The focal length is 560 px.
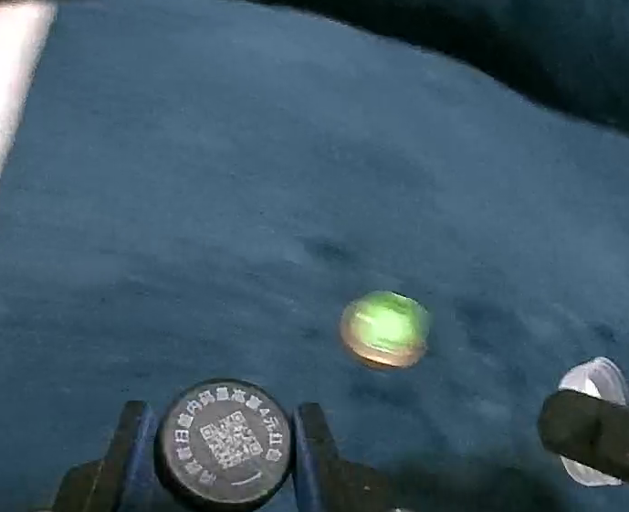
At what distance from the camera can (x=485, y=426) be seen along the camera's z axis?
306 millimetres

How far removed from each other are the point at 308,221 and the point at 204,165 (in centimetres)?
8.1

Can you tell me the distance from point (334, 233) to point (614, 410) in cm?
24.9

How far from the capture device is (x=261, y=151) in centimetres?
39.7

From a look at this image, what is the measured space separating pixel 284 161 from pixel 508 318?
7.44 inches

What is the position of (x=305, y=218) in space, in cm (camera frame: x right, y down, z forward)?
(-0.6, -2.4, 36.9)

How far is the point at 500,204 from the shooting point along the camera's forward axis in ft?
1.404

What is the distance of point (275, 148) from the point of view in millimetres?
403

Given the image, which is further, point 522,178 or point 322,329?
point 522,178

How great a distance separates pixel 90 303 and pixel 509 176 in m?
0.344

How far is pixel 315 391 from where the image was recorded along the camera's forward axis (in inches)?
11.61

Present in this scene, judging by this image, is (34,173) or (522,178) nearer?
(34,173)

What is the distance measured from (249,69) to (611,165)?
369 mm

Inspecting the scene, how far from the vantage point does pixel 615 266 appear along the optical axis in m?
0.424

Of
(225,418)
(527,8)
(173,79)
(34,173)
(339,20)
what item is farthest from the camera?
(339,20)

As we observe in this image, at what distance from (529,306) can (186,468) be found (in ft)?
1.056

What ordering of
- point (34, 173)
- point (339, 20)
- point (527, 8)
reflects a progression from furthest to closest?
point (339, 20), point (527, 8), point (34, 173)

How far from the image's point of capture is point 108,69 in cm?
41.5

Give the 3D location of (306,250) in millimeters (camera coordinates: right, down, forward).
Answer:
(-5, -3, 353)

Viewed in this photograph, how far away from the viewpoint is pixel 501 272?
38.4 centimetres

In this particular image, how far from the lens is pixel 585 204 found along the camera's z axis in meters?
0.462

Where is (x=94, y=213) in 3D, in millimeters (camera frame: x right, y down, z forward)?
(-136, -27, 330)

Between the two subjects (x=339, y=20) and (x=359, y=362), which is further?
(x=339, y=20)
